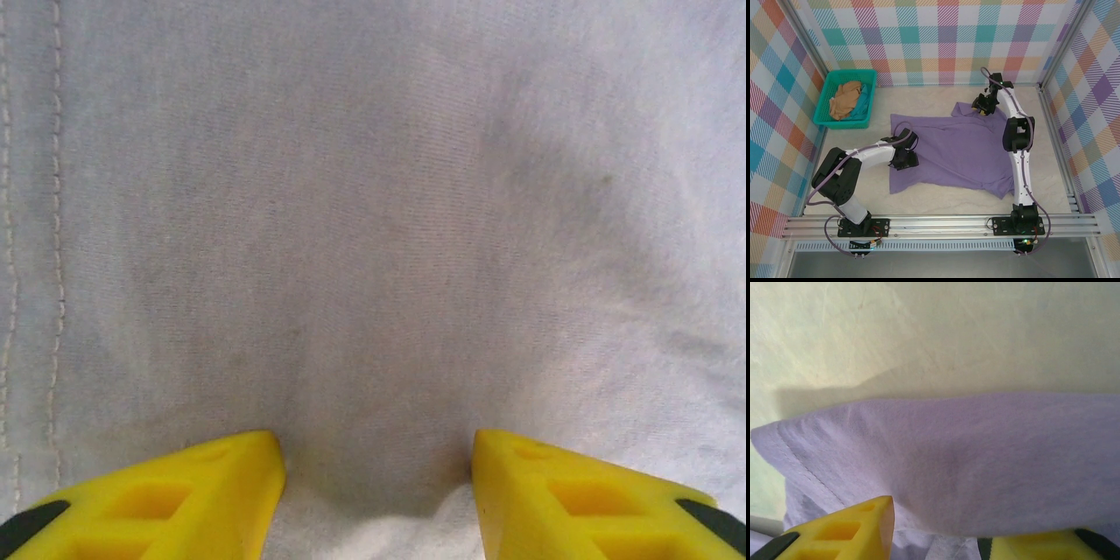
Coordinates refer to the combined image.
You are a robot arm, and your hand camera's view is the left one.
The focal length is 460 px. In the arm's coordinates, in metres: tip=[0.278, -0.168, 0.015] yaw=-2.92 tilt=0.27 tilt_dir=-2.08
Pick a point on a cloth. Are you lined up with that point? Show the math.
Cloth: at (385, 233)
Spot straight below the gripper: (370, 454)
Gap right in the picture ≈ 0.002 m
Gap up in the picture ≈ 0.046 m
Picture right, in the arm's axes = (cos(yaw), sin(yaw)) = (cos(-2.92), sin(-2.92)) = (-0.976, -0.220)
Picture up, in the arm's axes = (-sin(yaw), cos(yaw)) = (0.220, -0.976)
Move = gap right × picture right + gap up × picture up = 0.002 × (-0.976, -0.220) + 0.046 × (0.220, -0.976) = (0.008, -0.045) m
Target = tip + move = (0.278, -0.168) + (0.008, -0.045) = (0.286, -0.213) m
Length of the move = √(0.008² + (-0.045)²) = 0.046 m
Lined up (within 0.02 m)? 0.046 ≥ 0.02, so no
